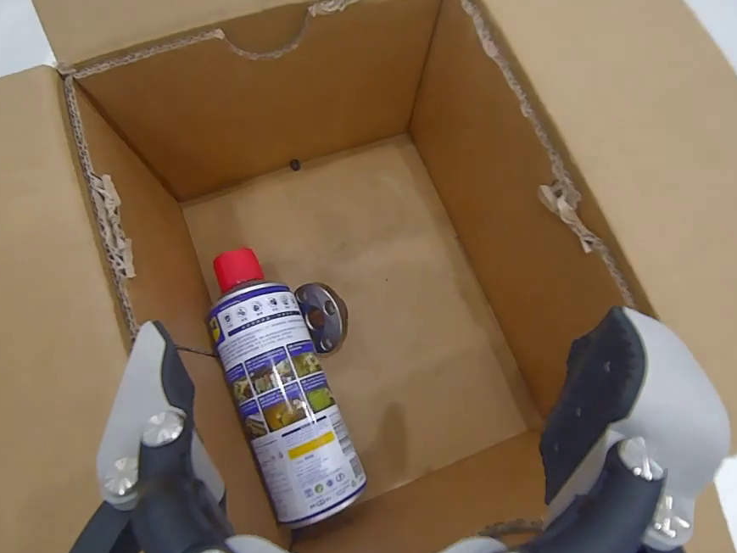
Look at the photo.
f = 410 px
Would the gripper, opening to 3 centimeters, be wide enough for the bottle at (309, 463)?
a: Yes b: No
b
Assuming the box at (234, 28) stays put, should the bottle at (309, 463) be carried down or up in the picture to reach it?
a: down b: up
b
